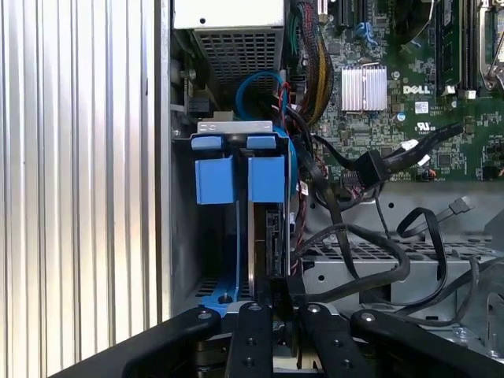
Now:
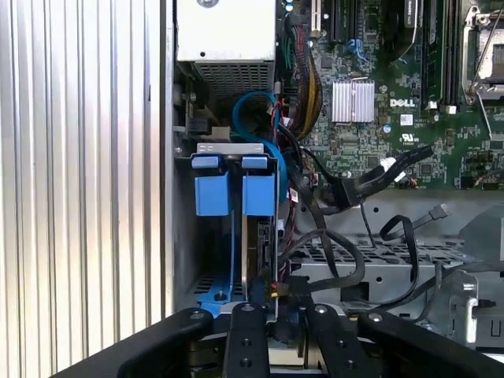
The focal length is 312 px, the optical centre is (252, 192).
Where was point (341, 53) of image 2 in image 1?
[349, 39]
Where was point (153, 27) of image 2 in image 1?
[150, 18]
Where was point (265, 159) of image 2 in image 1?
[274, 138]
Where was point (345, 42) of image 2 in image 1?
[353, 26]
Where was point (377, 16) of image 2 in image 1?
[387, 1]
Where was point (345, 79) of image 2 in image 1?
[354, 66]
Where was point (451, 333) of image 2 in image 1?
[489, 337]
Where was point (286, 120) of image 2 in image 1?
[293, 106]
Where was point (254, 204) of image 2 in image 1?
[262, 189]
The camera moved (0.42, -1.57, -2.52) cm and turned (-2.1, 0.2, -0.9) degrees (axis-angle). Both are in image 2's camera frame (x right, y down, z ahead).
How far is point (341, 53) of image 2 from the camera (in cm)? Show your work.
Match in image 1: (349, 39)
Lens distortion: small
Without the rotation = (349, 39) rotated by (2.1, -0.2, 0.9) degrees = (352, 26)
Shift in y = 26 - 53 = -27 px
Pixels from centre = 26 - 192 = -166 px
Depth = (focal length · move down - pixels from centre · move ahead) / shift = (312 · (-1.57) - (-166) · (-2.52)) / (-27) = (-489.84 - 418.32) / (-27) = -908.16 / (-27) = 33.6 cm
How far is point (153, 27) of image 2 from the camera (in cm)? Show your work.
Match in image 1: (150, 18)
Lens distortion: small
Without the rotation = (150, 18) rotated by (2.1, -0.2, 0.9) degrees = (149, 1)
Shift in y = 1 - 27 = -26 px
Pixels from centre = 1 - 192 = -191 px
Depth = (focal length · move down - pixels from centre · move ahead) / shift = (312 · (-1.57) - (-191) · (-2.52)) / (-26) = (-489.84 - 481.32) / (-26) = -971.16 / (-26) = 37.4 cm
